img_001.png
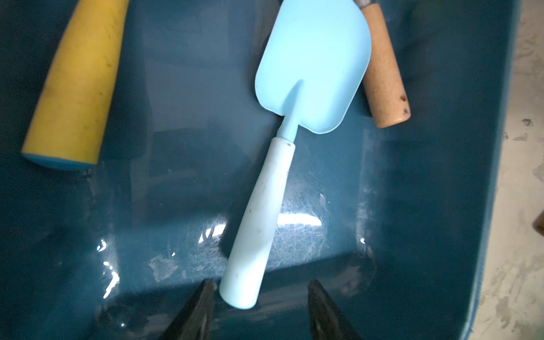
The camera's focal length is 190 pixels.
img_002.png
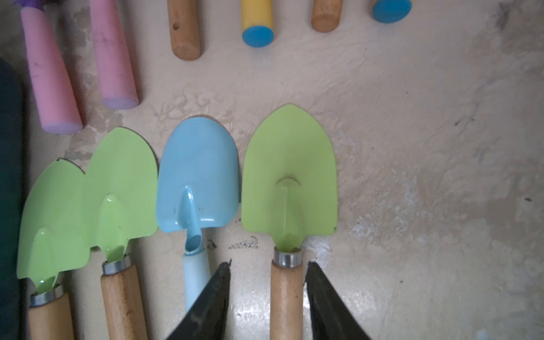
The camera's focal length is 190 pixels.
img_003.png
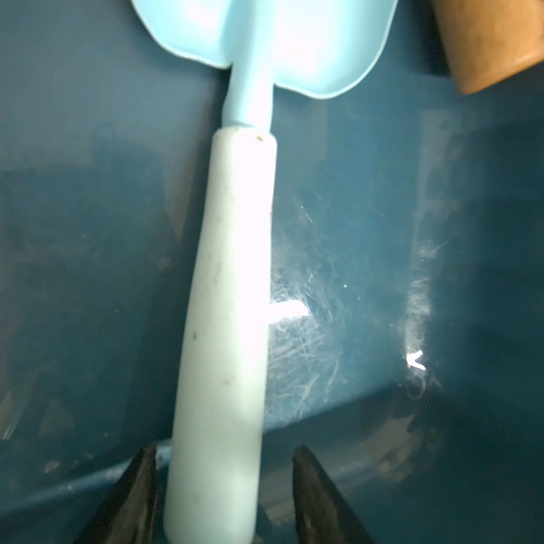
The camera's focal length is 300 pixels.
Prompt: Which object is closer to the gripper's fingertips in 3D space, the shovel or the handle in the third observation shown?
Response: The handle.

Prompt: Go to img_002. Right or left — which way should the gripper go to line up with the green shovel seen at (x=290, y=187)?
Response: Right.

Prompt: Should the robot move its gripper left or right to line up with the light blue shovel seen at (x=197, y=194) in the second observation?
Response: Left.

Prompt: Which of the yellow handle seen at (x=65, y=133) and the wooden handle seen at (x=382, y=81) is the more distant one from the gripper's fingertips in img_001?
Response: The wooden handle.

